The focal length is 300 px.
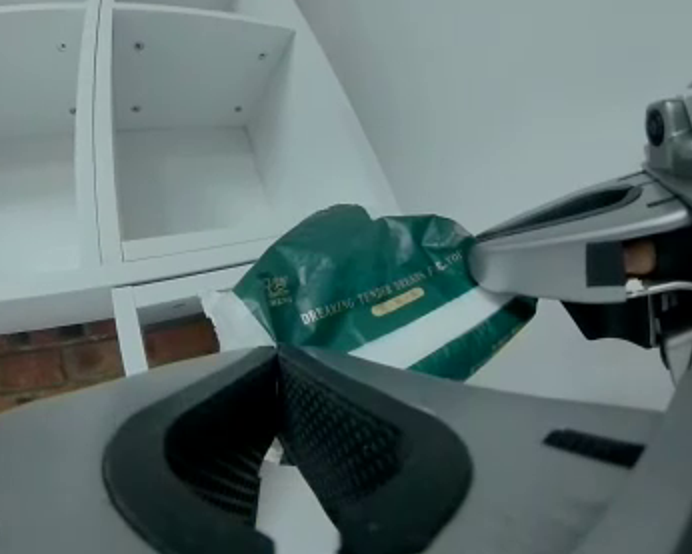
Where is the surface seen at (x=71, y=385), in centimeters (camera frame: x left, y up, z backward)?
(38.8, -18.8, -33.8)

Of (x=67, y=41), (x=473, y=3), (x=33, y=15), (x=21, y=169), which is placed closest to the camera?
(x=33, y=15)

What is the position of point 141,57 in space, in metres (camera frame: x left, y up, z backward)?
(0.257, 0.277, -0.260)

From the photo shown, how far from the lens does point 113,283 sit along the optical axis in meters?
0.164

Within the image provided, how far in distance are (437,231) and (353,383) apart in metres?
0.112

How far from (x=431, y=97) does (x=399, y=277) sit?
1.900 feet

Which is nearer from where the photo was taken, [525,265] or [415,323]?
[525,265]

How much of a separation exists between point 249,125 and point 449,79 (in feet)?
1.377

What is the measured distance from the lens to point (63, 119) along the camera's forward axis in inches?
11.14

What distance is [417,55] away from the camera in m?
0.555

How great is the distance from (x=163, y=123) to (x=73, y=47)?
0.680 feet

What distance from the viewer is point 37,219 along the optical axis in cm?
28.4

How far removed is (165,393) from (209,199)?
0.449 meters

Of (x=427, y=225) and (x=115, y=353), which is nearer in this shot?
(x=427, y=225)

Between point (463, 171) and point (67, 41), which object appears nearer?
point (67, 41)

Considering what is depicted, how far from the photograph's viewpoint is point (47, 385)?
315mm

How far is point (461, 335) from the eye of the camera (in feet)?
0.537

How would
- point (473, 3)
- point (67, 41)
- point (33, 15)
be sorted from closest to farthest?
point (33, 15) < point (67, 41) < point (473, 3)

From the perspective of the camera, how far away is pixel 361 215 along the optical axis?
6.31 inches

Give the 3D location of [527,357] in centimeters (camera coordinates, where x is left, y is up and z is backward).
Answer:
(-35.7, -16.7, -59.1)

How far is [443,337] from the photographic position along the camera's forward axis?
0.525 ft

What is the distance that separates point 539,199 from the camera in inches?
19.39

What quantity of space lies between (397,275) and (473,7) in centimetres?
61.0
